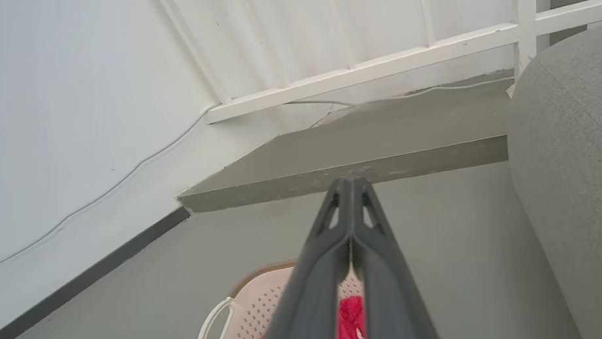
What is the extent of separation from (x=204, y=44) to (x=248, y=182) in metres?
0.401

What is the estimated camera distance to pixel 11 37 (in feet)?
2.397

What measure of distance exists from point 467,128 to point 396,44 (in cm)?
38.2

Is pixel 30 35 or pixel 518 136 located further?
pixel 30 35

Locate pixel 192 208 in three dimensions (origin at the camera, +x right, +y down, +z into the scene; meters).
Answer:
(-0.331, 0.121, 1.053)

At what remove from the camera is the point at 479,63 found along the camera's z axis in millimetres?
875

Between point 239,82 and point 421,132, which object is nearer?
point 421,132

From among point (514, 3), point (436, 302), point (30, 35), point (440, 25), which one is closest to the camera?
point (436, 302)

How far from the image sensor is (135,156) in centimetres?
93.7

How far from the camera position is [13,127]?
0.793 m

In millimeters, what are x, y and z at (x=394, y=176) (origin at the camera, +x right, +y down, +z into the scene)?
(239, 16, 779)

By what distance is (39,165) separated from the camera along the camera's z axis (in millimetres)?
845

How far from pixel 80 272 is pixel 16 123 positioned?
44.4 centimetres

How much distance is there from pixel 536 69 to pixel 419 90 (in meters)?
0.608

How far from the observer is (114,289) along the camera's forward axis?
3.071 feet

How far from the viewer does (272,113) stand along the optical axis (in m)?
1.074

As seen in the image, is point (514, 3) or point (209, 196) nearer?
point (514, 3)

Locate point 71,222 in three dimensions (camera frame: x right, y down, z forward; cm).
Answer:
(-61.1, 14.1, 92.6)

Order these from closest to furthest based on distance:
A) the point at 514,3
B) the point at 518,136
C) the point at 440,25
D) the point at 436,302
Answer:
the point at 518,136
the point at 436,302
the point at 514,3
the point at 440,25

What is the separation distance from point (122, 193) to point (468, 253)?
90.2 cm

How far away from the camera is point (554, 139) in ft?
1.033

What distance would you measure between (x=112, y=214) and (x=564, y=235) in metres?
1.043

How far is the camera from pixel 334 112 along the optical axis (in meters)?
1.076
